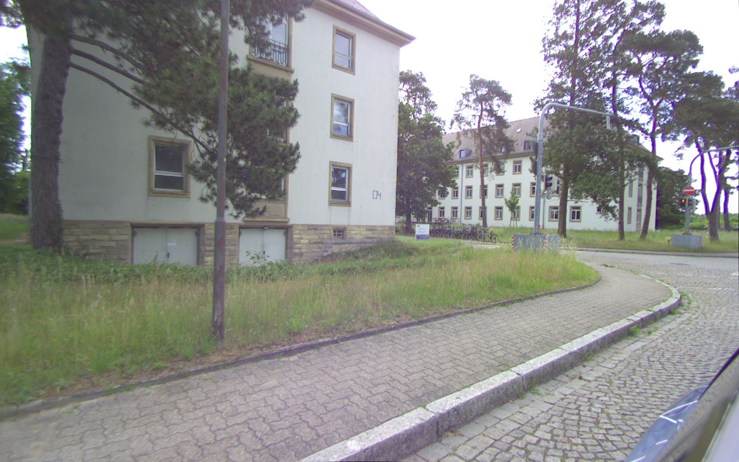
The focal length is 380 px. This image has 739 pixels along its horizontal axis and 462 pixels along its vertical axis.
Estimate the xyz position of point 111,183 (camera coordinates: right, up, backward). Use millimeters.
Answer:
(-9285, 1524, -14007)

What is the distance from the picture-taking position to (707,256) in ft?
64.5

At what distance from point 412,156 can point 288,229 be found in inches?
711

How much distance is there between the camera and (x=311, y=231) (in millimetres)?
19475

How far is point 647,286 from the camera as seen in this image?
30.3 ft

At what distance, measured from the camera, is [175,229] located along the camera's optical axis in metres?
15.8

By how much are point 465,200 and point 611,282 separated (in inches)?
2319

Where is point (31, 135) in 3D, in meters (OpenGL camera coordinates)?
(-8.44, 2.21, -9.69)

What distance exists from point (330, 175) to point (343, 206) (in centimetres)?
384

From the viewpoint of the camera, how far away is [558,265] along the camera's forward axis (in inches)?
373

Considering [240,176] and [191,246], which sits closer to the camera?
[240,176]

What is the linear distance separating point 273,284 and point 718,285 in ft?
39.5

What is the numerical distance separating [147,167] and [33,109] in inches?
205

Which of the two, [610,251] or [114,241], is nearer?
[114,241]

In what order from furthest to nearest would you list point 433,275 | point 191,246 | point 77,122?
point 191,246
point 77,122
point 433,275

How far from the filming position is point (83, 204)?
44.2 ft

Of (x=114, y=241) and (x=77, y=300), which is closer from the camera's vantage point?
(x=77, y=300)

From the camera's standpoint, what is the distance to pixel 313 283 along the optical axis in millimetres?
6135

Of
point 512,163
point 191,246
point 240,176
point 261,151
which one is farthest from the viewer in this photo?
point 512,163

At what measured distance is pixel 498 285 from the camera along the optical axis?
287 inches

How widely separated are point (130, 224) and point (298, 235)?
7157 mm

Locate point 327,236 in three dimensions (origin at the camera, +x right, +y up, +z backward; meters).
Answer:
(-1.95, -0.49, -20.12)

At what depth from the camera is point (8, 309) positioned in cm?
425
